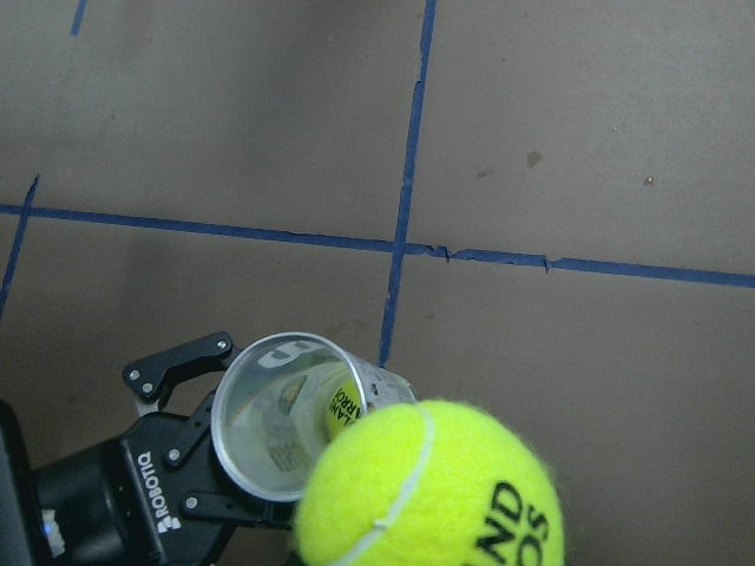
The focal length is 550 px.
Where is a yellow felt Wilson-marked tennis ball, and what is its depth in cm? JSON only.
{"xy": [428, 484], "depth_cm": 12.8}
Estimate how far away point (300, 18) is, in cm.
55.1
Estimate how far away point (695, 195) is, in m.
0.44
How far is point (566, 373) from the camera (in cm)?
43.5
